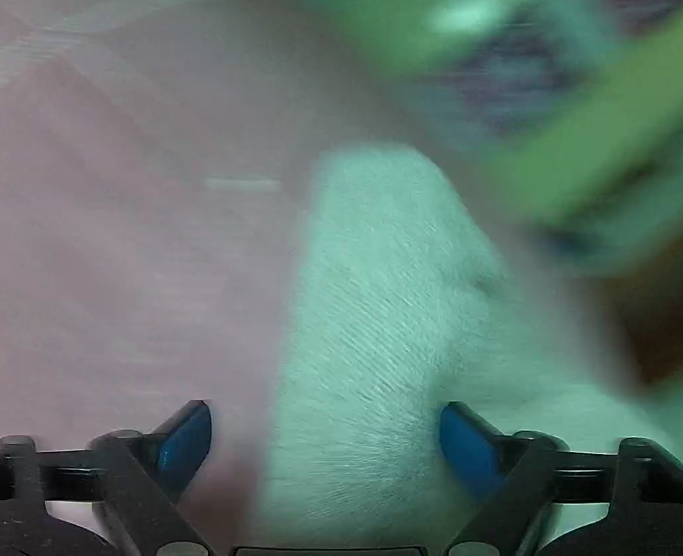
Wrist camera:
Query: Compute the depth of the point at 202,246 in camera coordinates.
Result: About 246 mm.
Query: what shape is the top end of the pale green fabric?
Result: Rounded, like a blunt tip
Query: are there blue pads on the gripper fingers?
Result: Yes, on both.
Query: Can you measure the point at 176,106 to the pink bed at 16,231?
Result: About 170 mm.
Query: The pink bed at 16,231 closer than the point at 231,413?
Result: Yep.
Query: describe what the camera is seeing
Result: A two-fingered gripper with blue pads is over a pale green fuzzy cloth lying on a pinkish surface, with blurry green objects at the upper right.
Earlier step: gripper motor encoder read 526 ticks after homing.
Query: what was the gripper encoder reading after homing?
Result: 526 ticks
